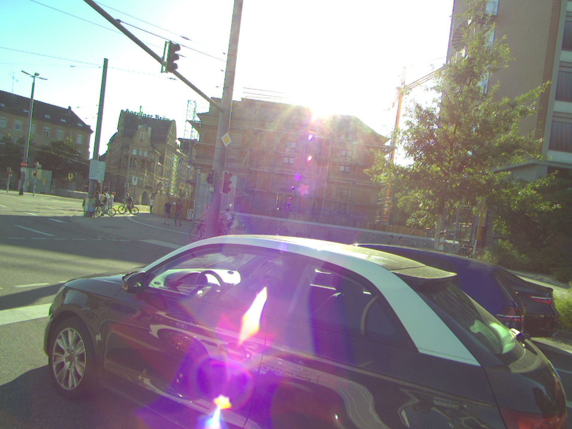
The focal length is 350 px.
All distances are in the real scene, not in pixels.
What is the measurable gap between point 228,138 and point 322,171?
83.1ft

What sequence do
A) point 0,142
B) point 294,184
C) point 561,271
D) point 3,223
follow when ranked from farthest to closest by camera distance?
point 0,142 > point 294,184 > point 561,271 > point 3,223

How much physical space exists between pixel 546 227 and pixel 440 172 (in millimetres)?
19478

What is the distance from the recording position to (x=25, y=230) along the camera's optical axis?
523 inches

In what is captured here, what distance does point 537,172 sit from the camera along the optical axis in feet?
86.7

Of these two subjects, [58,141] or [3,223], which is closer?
[3,223]

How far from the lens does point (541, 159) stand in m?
8.11

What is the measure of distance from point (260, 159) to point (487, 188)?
31.0 meters

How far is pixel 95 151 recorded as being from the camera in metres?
23.8

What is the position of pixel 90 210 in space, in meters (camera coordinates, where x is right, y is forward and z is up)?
(-13.26, 23.80, 0.24)

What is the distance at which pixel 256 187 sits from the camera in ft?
125

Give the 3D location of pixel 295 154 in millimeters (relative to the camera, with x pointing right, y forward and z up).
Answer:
(982, 36424, 5942)

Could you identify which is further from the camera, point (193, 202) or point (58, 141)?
point (58, 141)

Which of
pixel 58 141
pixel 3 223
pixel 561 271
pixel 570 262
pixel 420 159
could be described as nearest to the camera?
pixel 420 159

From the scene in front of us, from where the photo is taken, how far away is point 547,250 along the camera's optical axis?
898 inches

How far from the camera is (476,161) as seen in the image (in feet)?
29.0

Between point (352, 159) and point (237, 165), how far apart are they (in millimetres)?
12455

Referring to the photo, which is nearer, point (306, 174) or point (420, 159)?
point (420, 159)

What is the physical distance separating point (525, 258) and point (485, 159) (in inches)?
686

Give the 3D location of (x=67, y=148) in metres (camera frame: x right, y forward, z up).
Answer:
(-45.78, 73.55, 13.28)

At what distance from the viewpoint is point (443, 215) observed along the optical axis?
9.72 meters

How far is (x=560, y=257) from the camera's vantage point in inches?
870

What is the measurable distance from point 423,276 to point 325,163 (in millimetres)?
37113
